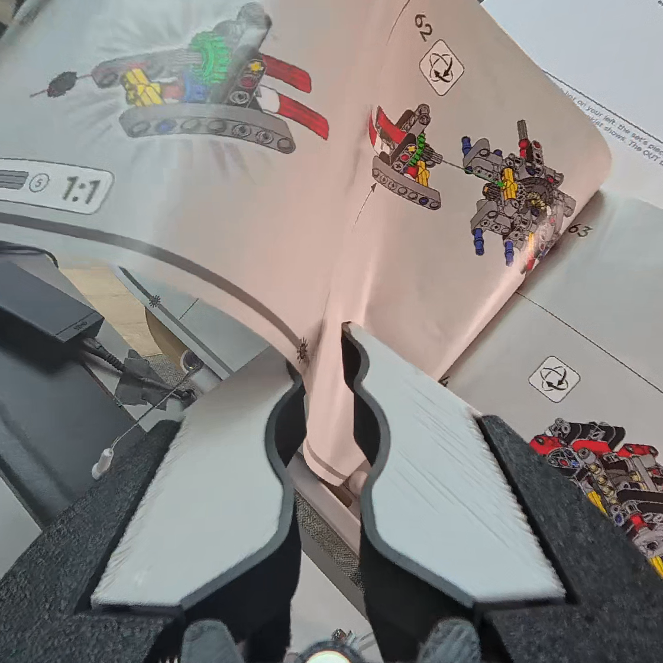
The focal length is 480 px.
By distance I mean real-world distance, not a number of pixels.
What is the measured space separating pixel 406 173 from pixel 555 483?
0.170 m

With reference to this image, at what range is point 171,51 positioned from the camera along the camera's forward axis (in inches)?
4.44

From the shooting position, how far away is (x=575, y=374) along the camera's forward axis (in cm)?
20.5

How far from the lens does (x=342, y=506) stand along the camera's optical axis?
204 mm

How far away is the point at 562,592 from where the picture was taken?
0.202 ft

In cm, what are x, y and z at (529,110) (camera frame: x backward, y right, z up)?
(-22.3, 8.9, 9.7)

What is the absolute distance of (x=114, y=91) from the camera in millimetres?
111

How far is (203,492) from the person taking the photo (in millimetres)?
77

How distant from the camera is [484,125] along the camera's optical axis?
0.726ft

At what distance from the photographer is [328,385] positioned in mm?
211

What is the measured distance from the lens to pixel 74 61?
11.8cm

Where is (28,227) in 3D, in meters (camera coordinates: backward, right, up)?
(-0.101, -0.062, 0.020)

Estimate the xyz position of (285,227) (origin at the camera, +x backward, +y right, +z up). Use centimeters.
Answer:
(-11.1, -1.0, 2.3)
